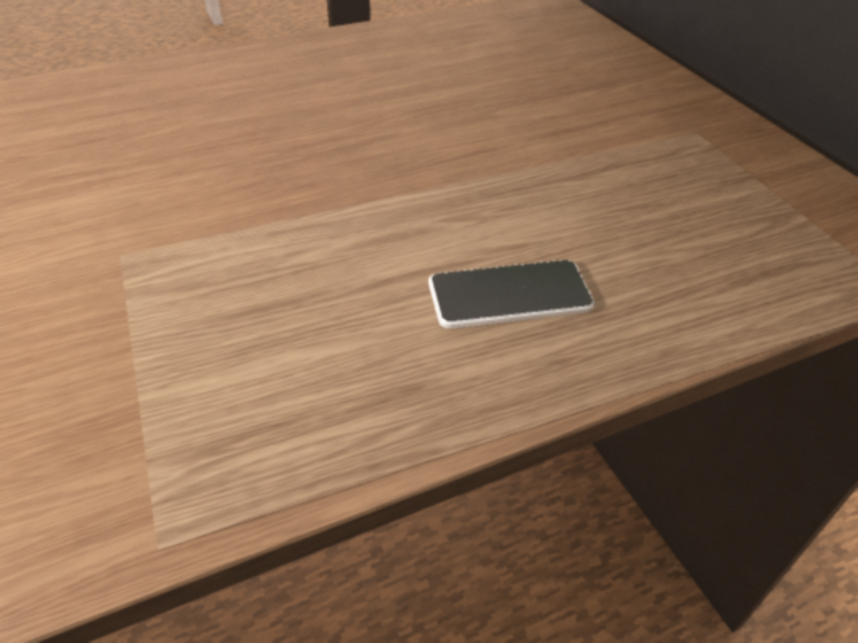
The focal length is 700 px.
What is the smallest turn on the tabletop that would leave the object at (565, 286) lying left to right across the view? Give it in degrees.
10 deg
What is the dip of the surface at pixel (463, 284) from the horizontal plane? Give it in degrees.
0 deg
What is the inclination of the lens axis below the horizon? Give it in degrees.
45 deg
